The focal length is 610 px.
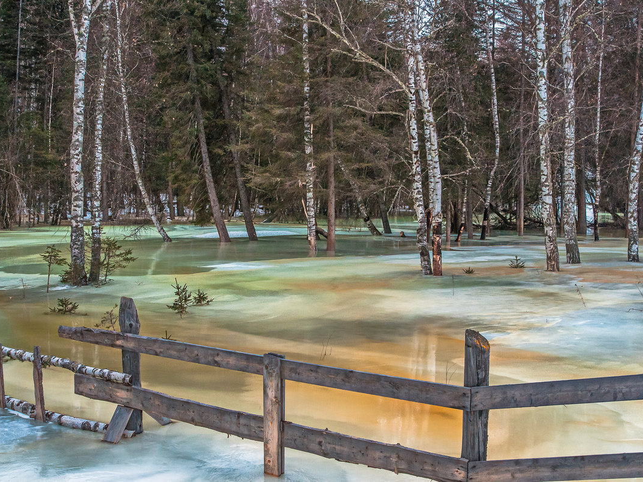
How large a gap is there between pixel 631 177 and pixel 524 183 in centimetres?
1646

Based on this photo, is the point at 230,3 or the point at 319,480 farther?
the point at 230,3

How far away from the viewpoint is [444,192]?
3123cm

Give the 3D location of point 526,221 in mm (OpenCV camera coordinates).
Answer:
(15605, -1519, 46031)

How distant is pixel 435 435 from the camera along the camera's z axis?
255 inches

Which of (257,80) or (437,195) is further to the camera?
(257,80)

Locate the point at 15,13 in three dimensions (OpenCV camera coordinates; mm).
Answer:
(-21510, -16031, 43110)

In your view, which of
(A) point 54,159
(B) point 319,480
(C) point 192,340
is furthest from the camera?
(A) point 54,159

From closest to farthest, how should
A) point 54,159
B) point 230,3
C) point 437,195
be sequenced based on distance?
1. point 437,195
2. point 230,3
3. point 54,159

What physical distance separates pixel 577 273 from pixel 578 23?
7.20 metres

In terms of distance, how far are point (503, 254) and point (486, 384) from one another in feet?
70.1

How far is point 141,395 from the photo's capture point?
5.94 metres

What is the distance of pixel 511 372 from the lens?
829cm

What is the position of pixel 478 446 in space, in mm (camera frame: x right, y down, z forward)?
(1154, 1509, 4443)

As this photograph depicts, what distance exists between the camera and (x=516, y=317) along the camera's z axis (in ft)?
39.1

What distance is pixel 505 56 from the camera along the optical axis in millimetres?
32996

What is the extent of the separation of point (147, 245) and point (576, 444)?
28.5 metres

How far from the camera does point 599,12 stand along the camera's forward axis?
18.1 metres

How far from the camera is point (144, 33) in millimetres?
30399

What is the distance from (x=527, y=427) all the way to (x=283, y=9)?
891 inches

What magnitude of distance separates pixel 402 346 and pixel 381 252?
17.2m

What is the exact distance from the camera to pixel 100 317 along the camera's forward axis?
1257 centimetres

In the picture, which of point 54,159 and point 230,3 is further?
point 54,159
